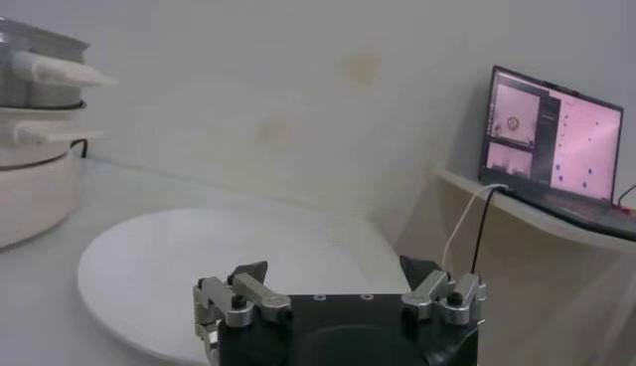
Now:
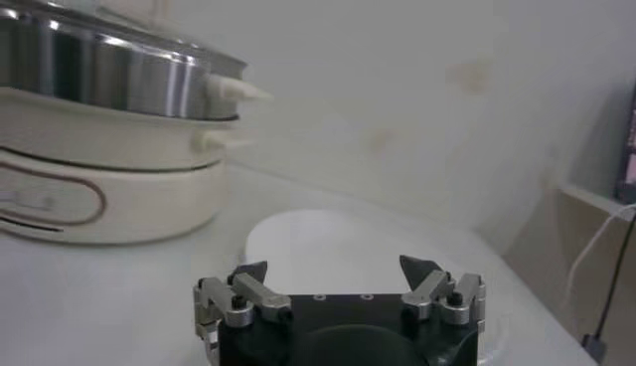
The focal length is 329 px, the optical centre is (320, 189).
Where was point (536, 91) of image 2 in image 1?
[413, 85]
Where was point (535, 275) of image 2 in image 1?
[423, 256]
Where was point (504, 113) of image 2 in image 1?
[387, 106]
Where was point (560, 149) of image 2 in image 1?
[437, 139]
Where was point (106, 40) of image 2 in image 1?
out of view
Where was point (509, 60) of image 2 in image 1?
[388, 55]
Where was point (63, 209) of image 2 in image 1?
out of view
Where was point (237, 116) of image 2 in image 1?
[82, 104]
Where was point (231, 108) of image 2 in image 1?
[66, 94]
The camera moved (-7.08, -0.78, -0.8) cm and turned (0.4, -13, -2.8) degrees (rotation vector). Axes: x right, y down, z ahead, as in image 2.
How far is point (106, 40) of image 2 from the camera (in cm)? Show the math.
In image 1: out of view, so can't triangulate
Depth ~ 28.0 cm
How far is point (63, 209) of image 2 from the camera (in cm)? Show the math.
In image 1: out of view, so can't triangulate
Depth ~ 31.5 cm
